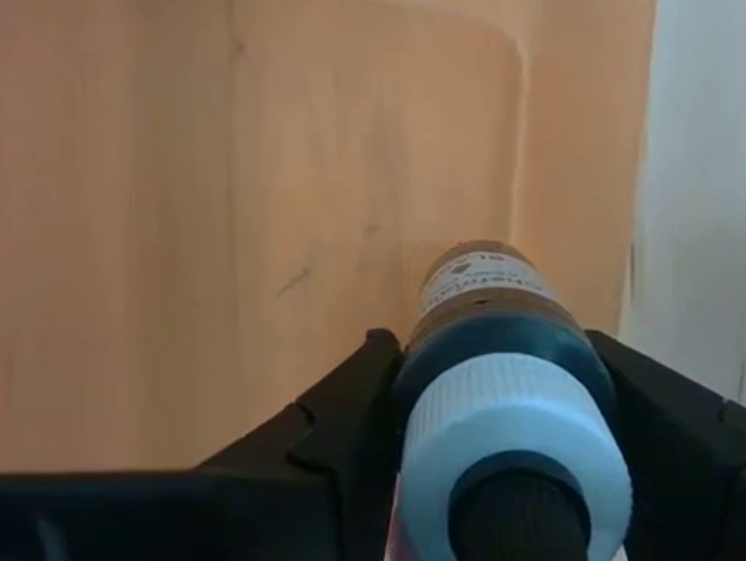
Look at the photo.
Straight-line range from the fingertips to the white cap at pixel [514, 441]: 4 centimetres.
